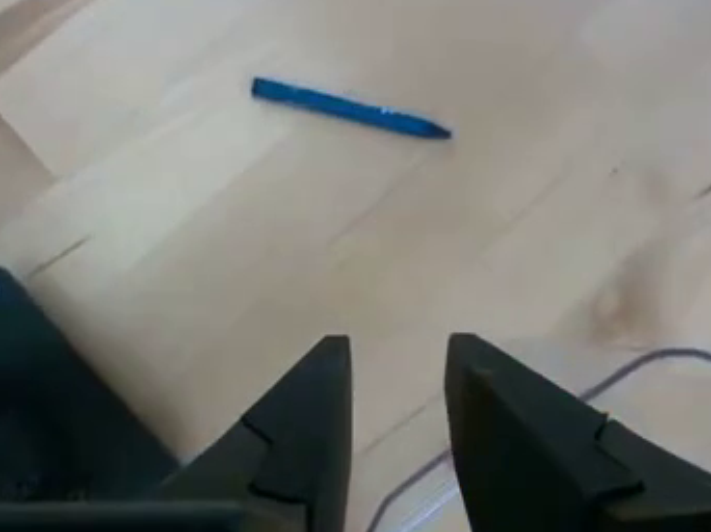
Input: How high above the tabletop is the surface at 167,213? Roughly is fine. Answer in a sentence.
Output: Its height is 0 mm.
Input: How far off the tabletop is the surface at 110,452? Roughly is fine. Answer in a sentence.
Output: It's 25 mm up.
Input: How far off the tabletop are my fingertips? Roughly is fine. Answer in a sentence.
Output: The drop is 186 mm.
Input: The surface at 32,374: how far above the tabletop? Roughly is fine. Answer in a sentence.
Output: Its height is 24 mm.
